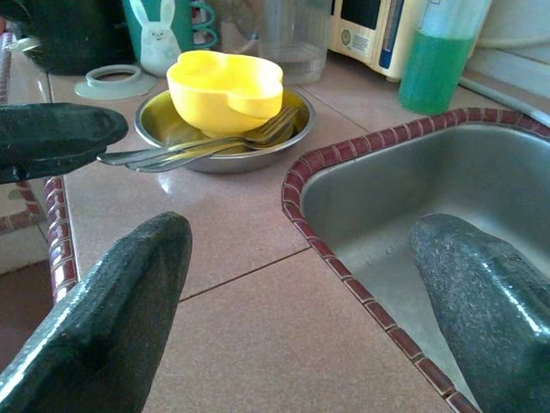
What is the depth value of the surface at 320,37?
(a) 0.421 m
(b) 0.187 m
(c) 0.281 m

a

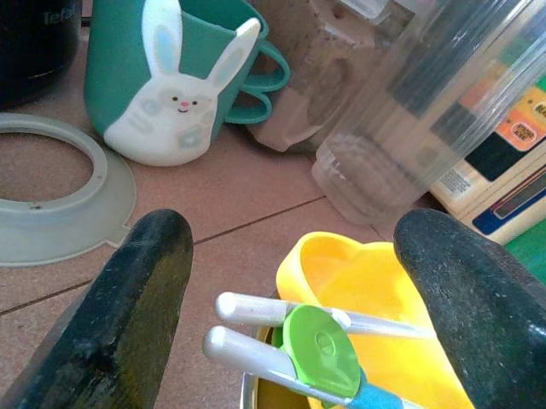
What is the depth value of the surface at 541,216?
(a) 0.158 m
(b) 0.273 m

b

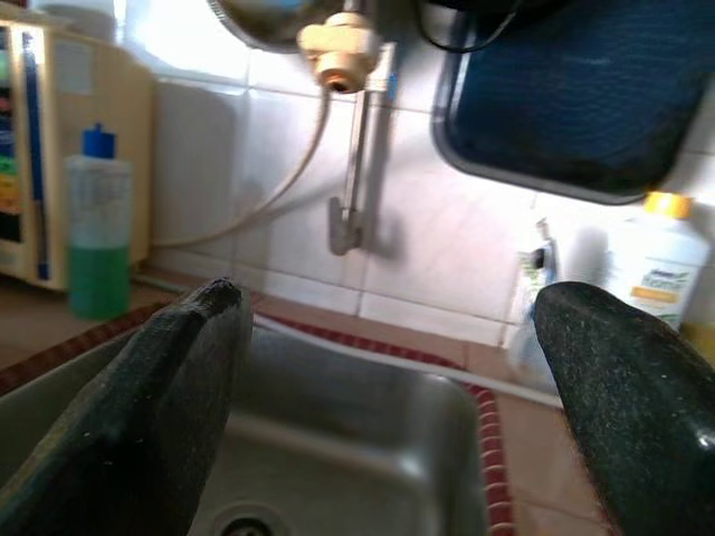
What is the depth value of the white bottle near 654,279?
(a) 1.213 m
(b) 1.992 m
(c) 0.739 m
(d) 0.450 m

d

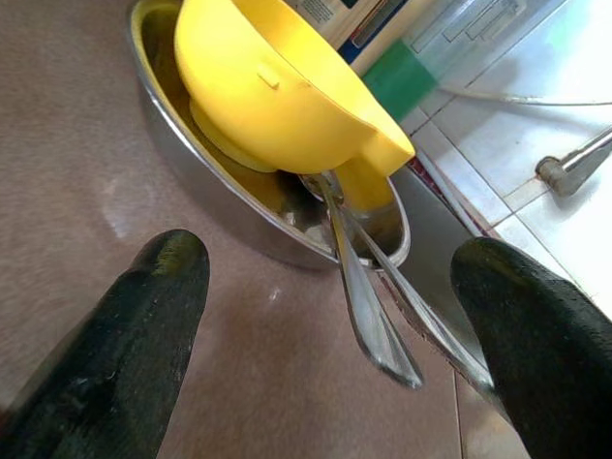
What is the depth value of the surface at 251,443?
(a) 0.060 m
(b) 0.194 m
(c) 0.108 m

c

